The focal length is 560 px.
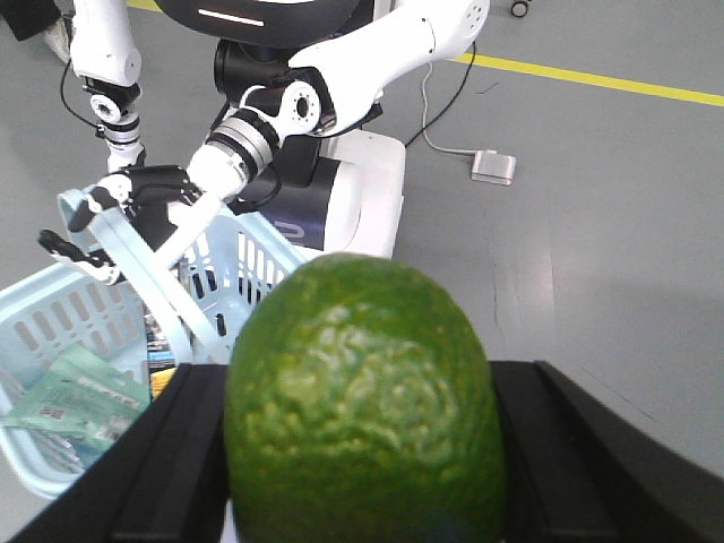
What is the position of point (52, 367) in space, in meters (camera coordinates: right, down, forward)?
(-0.377, 0.135, 0.691)

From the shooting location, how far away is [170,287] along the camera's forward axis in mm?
542

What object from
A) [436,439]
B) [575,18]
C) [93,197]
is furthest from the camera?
[575,18]

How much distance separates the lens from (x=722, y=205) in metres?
1.638

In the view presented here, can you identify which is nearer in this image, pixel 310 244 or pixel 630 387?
pixel 310 244

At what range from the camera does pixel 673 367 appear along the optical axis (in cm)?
134.6

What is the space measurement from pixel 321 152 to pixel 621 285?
886 mm

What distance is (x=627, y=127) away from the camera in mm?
1800

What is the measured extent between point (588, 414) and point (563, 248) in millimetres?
1519

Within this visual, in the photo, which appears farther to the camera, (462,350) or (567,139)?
(567,139)

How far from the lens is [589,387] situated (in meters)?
1.319

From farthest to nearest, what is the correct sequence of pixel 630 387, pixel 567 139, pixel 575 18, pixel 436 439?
pixel 575 18 → pixel 567 139 → pixel 630 387 → pixel 436 439

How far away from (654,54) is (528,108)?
586 millimetres

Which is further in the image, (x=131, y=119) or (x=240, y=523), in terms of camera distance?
(x=131, y=119)

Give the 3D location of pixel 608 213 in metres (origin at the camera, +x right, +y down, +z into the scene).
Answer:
(0.701, -0.124, 1.599)

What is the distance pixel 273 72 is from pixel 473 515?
2.534 feet

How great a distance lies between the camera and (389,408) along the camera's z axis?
87mm

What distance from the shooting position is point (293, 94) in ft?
1.799

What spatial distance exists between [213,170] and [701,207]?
1.578 m

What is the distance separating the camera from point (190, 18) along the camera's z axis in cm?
66.2

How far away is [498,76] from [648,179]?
0.593m

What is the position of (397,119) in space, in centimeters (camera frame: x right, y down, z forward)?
(11.5, -43.2, 175.7)

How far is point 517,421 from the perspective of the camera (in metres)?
0.097
